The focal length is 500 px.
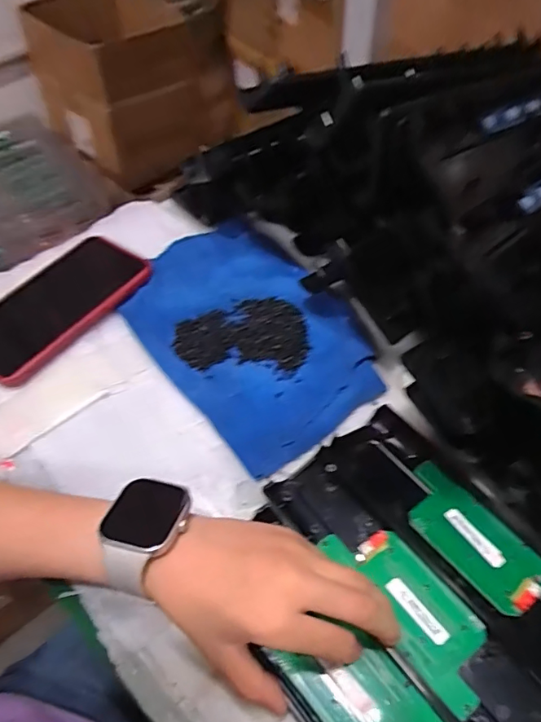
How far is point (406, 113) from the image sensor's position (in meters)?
0.349

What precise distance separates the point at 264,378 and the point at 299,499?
116 millimetres

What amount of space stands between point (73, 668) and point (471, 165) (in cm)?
51.4

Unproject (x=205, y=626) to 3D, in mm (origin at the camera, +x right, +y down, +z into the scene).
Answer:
(-35, 146, 253)

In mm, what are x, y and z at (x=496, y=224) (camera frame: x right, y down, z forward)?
(131, -73, 293)

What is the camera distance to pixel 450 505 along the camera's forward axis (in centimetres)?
33.2

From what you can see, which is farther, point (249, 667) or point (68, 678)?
point (68, 678)

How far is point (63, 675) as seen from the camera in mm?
429

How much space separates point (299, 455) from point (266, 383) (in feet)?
0.232

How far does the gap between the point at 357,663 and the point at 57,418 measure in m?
0.290

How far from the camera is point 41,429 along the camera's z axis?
16.00 inches

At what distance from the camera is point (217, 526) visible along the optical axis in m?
0.281

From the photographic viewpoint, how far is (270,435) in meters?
0.387

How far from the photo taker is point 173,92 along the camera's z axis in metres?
1.640

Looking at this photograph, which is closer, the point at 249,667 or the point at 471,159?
the point at 249,667

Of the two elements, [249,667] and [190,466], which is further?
[190,466]

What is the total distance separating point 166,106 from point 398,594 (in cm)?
164.6

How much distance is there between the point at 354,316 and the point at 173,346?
0.520 feet

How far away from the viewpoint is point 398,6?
4.135ft

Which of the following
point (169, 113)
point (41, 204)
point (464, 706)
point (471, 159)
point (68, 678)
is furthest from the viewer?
point (169, 113)

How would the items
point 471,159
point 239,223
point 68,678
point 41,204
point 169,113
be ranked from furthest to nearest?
point 169,113 > point 41,204 > point 239,223 > point 68,678 > point 471,159

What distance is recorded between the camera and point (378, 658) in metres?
0.272

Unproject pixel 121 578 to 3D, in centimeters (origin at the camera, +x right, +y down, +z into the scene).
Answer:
(-8.1, 12.3, 26.7)
